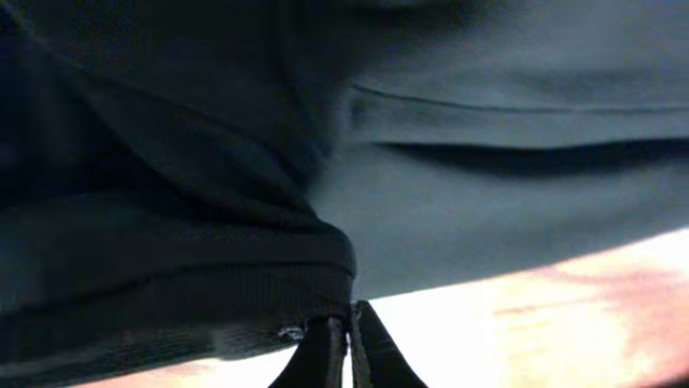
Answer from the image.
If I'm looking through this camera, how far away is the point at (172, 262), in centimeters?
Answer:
~11.2 cm
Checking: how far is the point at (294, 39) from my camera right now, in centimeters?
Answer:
~10.8 cm
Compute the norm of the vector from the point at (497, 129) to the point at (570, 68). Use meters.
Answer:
~0.037 m
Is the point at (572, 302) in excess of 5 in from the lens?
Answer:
yes
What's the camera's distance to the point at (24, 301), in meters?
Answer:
~0.111 m
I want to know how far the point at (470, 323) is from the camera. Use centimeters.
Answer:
~19.5 cm
